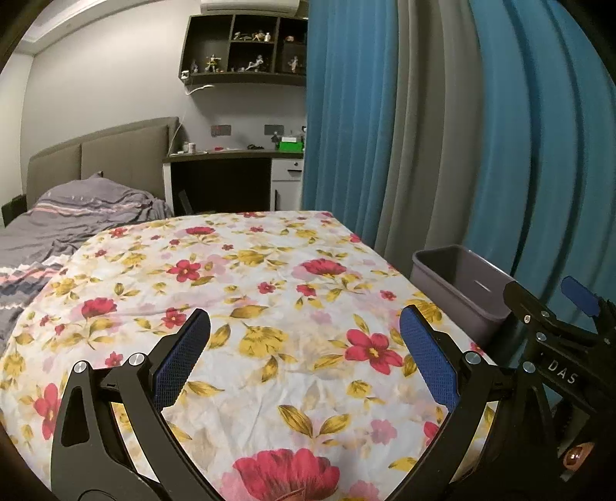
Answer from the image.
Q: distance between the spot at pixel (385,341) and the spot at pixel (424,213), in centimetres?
The distance of the spot at pixel (385,341) from the spot at pixel (424,213) is about 45.6cm.
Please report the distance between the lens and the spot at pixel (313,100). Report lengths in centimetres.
In this image, the depth of the spot at pixel (313,100) is roughly 124.4cm.
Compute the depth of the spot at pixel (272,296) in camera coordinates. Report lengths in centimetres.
The range from the camera to the spot at pixel (272,296) is 36.8cm.
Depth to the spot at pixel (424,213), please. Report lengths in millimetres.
The spot at pixel (424,213) has a depth from the camera of 612mm.
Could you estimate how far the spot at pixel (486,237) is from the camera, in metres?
The range from the camera to the spot at pixel (486,237) is 0.464m.
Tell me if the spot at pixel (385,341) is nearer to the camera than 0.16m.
no
